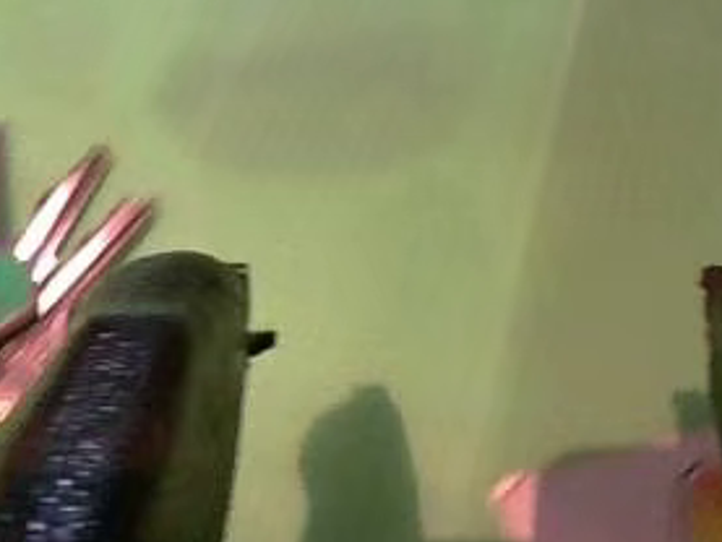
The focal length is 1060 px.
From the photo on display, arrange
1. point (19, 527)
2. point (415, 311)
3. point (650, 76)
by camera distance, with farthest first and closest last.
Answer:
1. point (650, 76)
2. point (415, 311)
3. point (19, 527)

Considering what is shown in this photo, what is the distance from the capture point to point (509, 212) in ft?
0.595

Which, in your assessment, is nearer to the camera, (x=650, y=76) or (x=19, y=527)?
(x=19, y=527)

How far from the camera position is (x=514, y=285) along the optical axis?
0.173 m

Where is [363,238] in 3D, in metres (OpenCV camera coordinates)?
(0.001, -0.005, 0.177)

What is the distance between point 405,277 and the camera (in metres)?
0.173

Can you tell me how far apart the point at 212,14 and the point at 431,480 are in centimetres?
10.3

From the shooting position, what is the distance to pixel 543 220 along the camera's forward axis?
7.12 inches

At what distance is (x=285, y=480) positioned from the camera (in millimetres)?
153

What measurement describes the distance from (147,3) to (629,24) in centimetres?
9.6

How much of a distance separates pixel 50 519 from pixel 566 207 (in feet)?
0.436

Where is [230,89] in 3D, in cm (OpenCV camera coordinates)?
(-2.4, -3.3, 19.4)

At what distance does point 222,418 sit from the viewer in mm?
87

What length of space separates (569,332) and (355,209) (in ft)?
0.136

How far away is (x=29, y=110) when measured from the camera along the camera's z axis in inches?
7.42

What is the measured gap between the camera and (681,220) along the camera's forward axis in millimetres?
182

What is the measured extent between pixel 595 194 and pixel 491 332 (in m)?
0.036

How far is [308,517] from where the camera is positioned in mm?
150

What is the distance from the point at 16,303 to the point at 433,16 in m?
0.097

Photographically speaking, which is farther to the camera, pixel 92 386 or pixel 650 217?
pixel 650 217

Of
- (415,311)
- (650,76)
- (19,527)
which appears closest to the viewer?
(19,527)

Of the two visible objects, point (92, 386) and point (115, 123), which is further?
point (115, 123)

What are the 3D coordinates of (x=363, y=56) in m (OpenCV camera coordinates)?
(0.001, -0.041, 0.201)
